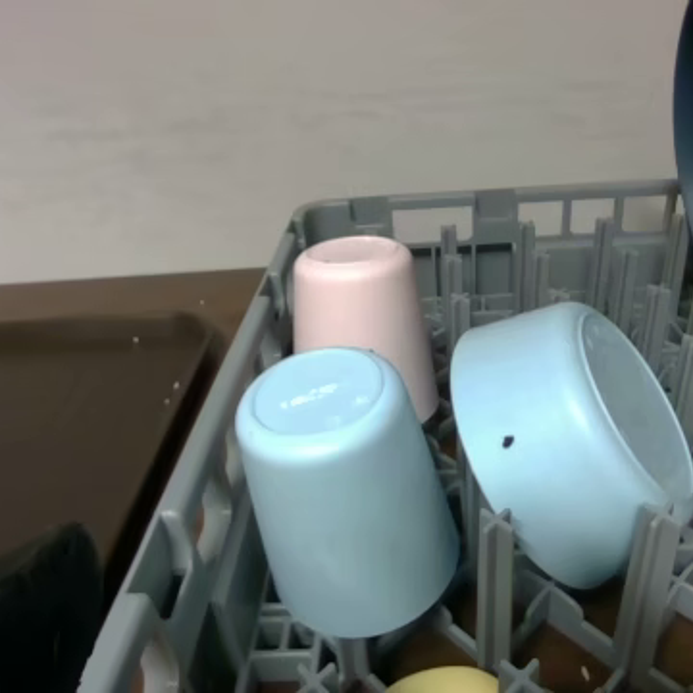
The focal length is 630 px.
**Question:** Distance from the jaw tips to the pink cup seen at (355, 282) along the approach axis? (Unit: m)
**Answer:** About 0.192 meters

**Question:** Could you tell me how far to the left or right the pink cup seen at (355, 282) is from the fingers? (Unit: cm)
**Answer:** Left by 1.9 centimeters

